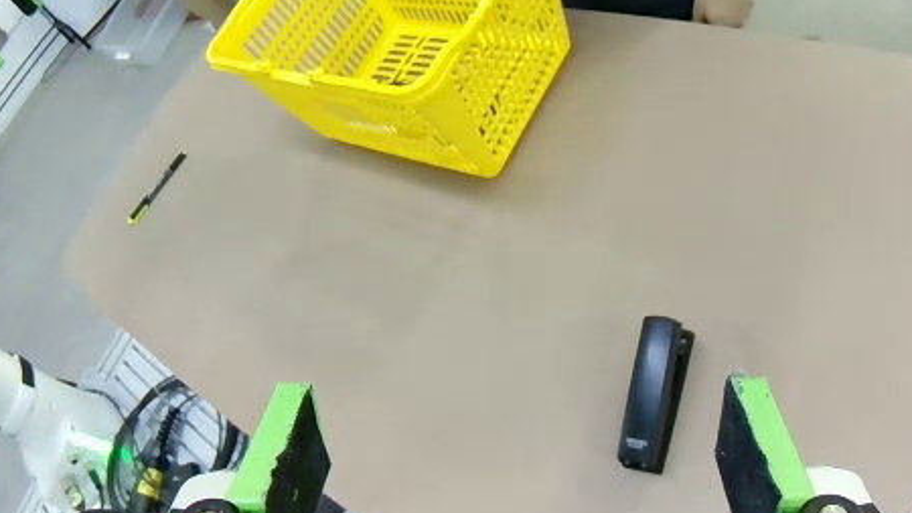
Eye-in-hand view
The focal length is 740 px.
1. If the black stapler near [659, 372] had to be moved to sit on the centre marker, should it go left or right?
Left.
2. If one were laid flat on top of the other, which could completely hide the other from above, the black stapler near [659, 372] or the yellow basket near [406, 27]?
The yellow basket.
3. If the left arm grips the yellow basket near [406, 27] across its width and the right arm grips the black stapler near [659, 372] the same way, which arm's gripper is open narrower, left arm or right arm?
Right arm.
